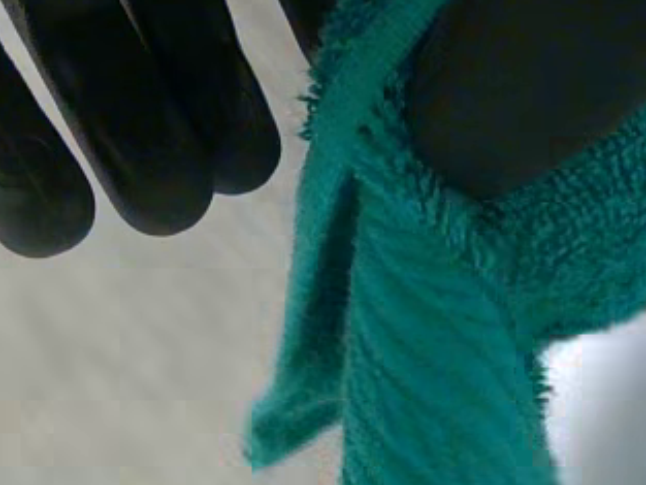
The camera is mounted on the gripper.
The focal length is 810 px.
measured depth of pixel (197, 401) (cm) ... 62
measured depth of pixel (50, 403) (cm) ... 60
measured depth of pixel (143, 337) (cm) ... 62
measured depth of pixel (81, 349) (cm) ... 61
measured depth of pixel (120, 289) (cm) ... 62
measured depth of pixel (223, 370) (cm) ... 63
